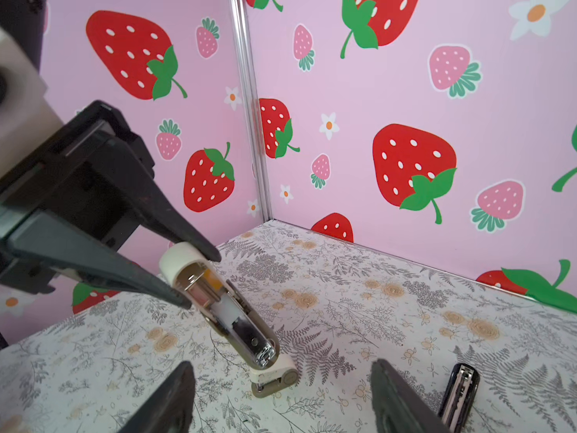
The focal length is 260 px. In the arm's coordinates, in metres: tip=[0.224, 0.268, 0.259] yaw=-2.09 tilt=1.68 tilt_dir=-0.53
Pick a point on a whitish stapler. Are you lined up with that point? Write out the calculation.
Whitish stapler: at (237, 327)
Spot straight below the gripper: below the picture
Gap right in the picture ≈ -0.024 m
Gap up in the picture ≈ 0.042 m
Picture right, in the arm's axes = (cos(yaw), sin(yaw)) = (cos(-2.09), sin(-2.09)) = (-0.496, -0.868)
Picture up, in the arm's axes = (-sin(yaw), cos(yaw)) = (0.868, -0.496)
Move = gap right × picture right + gap up × picture up = -0.024 × (-0.496, -0.868) + 0.042 × (0.868, -0.496) = (0.048, 0.000) m
Goal = tip + move = (0.224, 0.268) + (0.048, 0.000) = (0.272, 0.268) m
Length of the move = √(0.048² + 0.000²) = 0.048 m
Lined up (within 0.02 m)? 0.048 ≥ 0.02, so no
